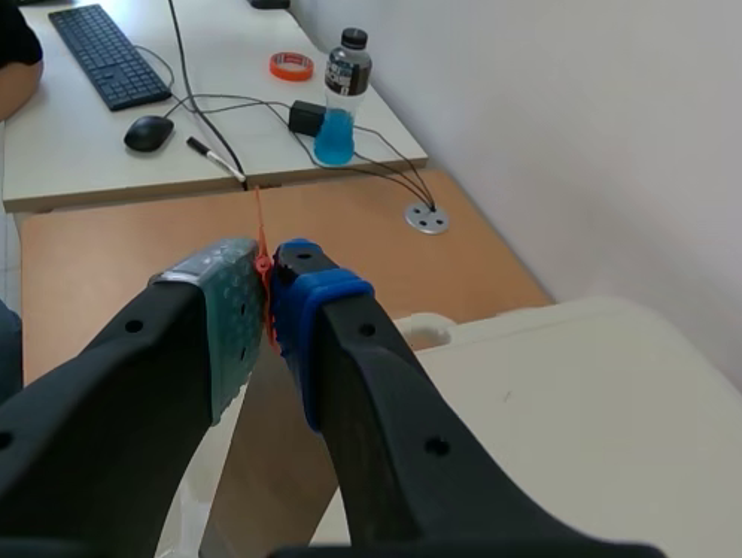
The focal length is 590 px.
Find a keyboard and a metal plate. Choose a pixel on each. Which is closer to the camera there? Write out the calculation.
Keyboard: pixel (115, 67), depth ≈ 109.9 cm
Metal plate: pixel (423, 220), depth ≈ 94.0 cm
Comparison: 94.0 < 109.9
Closer to the camera: metal plate
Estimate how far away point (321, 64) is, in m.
1.258
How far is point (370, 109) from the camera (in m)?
1.151
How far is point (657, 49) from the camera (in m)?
0.640
